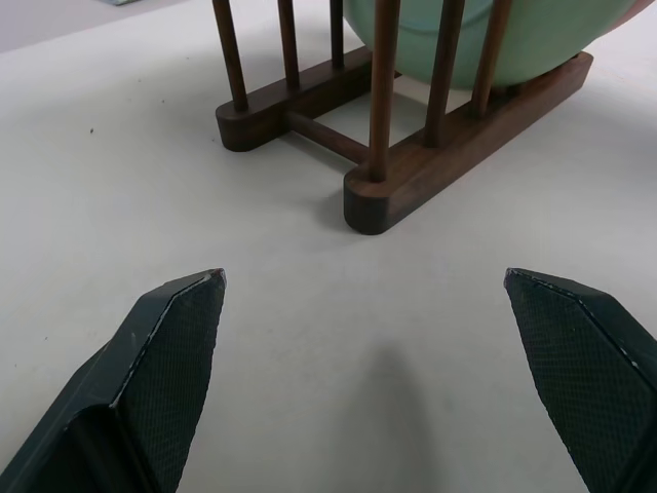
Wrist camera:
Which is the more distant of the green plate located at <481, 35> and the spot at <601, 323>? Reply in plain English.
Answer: Between the green plate located at <481, 35> and the spot at <601, 323>, the one lying at greater depth is the green plate located at <481, 35>.
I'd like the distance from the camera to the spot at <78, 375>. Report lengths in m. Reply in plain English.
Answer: The camera sees the spot at <78, 375> at a depth of 0.062 m.
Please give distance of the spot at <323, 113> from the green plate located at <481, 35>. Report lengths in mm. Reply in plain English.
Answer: A straight line from the spot at <323, 113> to the green plate located at <481, 35> would be 101 mm long.
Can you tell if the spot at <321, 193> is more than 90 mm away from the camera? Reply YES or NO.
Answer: YES
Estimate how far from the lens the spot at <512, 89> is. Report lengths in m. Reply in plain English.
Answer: The depth of the spot at <512, 89> is 0.219 m.
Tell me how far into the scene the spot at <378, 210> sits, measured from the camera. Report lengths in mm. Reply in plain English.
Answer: The spot at <378, 210> lies at roughly 161 mm from the camera.
